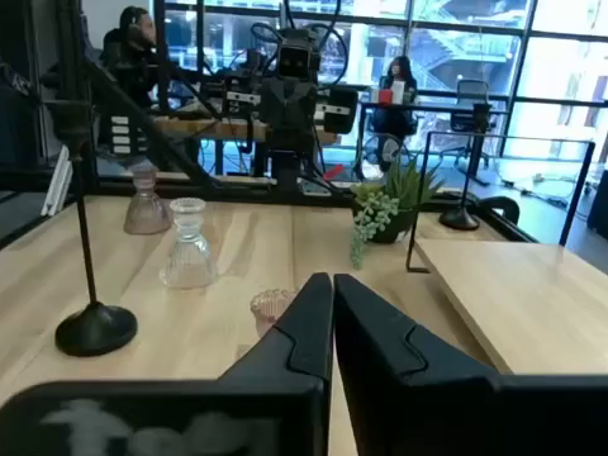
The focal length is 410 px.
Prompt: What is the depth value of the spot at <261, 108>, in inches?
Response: About 22.2 in from the camera.

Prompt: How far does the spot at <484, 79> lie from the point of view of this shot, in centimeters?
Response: It's 336.0 cm away.

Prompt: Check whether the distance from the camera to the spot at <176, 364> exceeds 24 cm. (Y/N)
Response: Y

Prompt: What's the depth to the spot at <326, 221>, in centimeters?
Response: The depth is 69.9 cm.

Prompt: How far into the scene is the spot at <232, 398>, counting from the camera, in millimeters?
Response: The spot at <232, 398> sits about 34 mm away.

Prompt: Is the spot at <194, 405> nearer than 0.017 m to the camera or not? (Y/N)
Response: N

